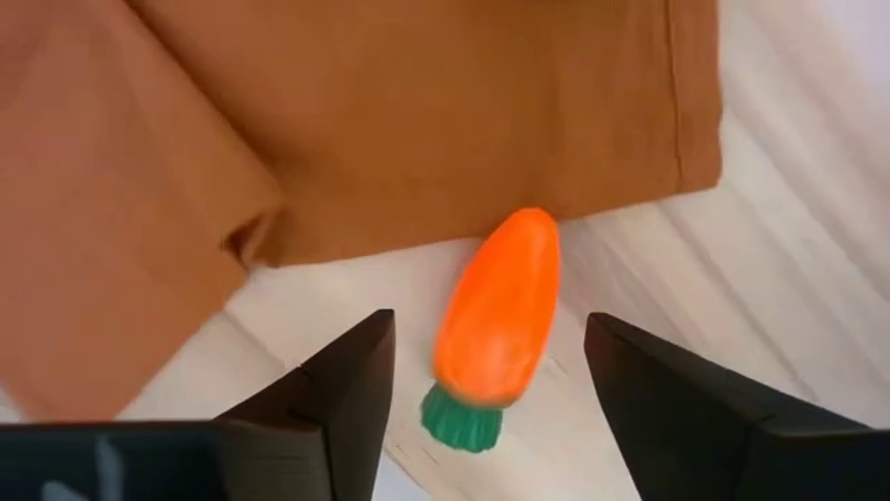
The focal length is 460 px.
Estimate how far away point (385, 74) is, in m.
0.156
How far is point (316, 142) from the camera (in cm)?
16.5
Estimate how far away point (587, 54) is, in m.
0.148
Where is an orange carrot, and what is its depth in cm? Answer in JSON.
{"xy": [497, 323], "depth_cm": 14.9}
